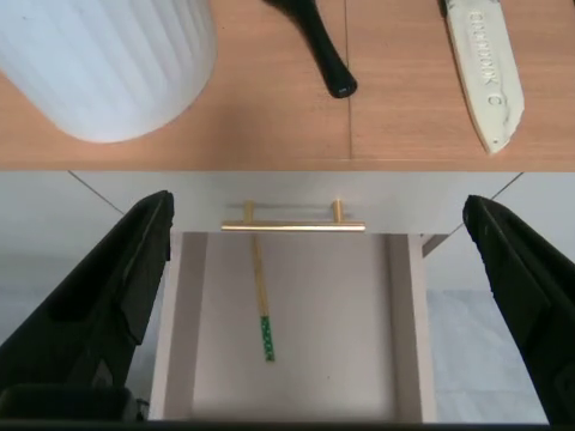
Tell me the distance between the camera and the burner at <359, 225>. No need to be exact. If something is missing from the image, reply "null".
null
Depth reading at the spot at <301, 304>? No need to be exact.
66 cm.
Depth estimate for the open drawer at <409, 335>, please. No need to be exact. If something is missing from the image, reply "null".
54 cm.
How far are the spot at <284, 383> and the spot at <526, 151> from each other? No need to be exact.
50 cm.
